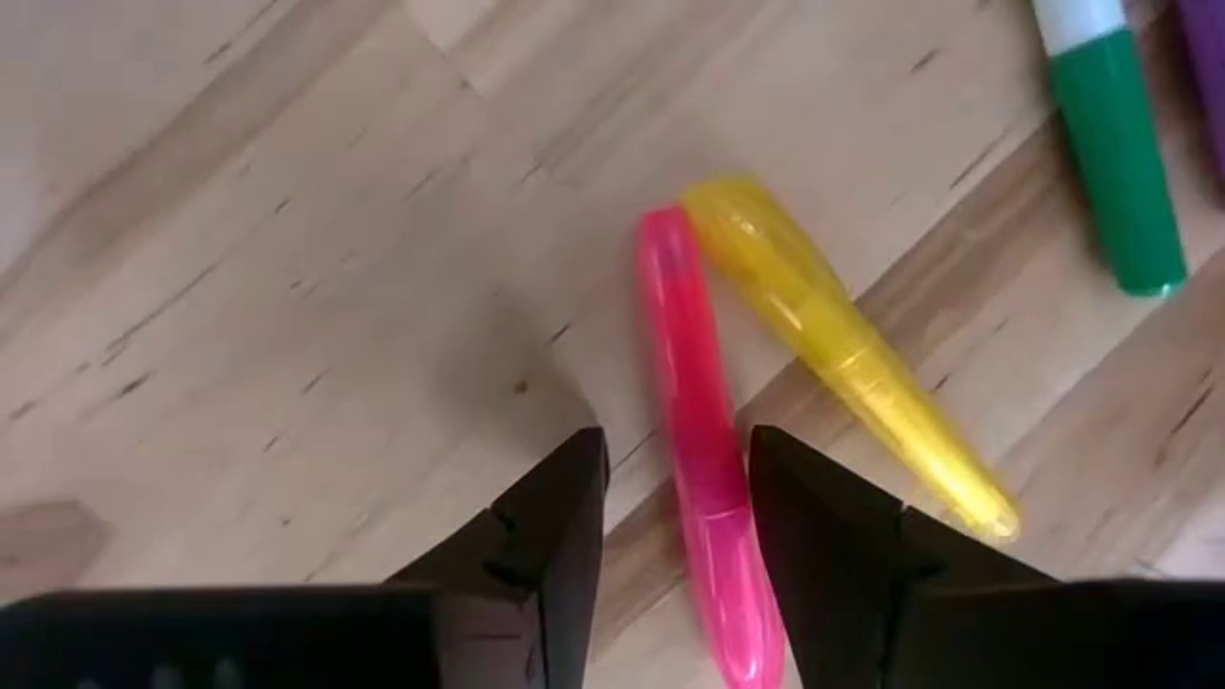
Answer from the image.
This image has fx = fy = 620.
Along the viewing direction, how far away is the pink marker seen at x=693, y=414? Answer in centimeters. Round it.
I'd say 10 centimeters.

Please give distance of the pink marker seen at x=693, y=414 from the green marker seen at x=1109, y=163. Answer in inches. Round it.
The distance is about 3 inches.

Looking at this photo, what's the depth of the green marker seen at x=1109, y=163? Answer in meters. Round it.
Depth: 0.11 meters.

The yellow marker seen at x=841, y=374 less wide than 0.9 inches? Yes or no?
yes

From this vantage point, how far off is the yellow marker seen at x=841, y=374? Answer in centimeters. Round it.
About 11 centimeters.

